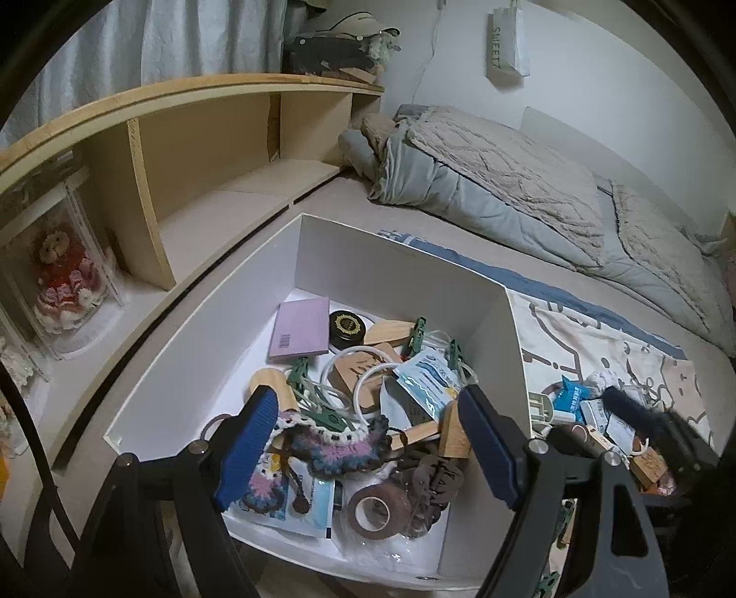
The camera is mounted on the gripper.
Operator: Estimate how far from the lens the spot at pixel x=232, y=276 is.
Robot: 21.4 centimetres
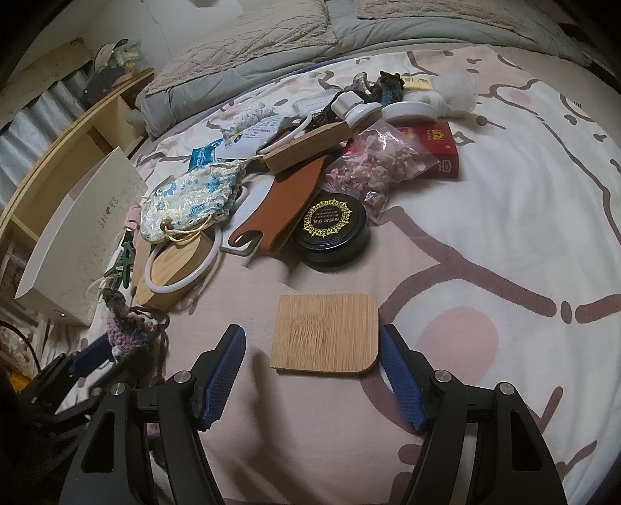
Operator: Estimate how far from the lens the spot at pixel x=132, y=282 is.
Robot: 19.5 centimetres
